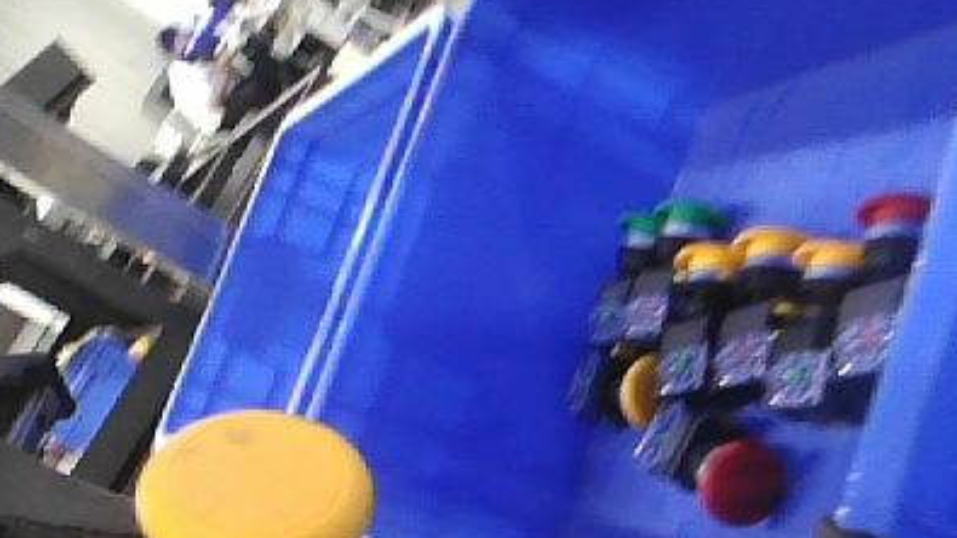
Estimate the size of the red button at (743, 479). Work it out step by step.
Actual span ≈ 3.7 cm
Endpoints: (712, 511), (772, 451)
Span in the image = √((772 - 712)² + (511 - 451)²) = 85 px
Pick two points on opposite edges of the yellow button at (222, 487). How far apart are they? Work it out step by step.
Actual span ≈ 3.8 cm
Endpoints: (144, 468), (367, 524)
Span in the image = √((367 - 144)² + (524 - 468)²) = 230 px
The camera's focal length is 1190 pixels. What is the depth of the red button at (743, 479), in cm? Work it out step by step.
Distance from the camera = focal length · actual span / span in the image = 1190 · 3.7 / 85 = 51.8 cm
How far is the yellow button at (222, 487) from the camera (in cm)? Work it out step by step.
Distance from the camera = focal length · actual span / span in the image = 1190 · 3.8 / 230 = 19.7 cm
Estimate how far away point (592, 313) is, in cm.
67.1
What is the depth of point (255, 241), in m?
1.078
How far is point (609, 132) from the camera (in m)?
0.692
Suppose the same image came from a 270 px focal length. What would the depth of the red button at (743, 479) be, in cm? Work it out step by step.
Distance from the camera = focal length · actual span / span in the image = 270 · 3.7 / 85 = 11.8 cm
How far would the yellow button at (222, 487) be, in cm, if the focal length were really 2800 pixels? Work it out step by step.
Distance from the camera = focal length · actual span / span in the image = 2800 · 3.8 / 230 = 46.3 cm
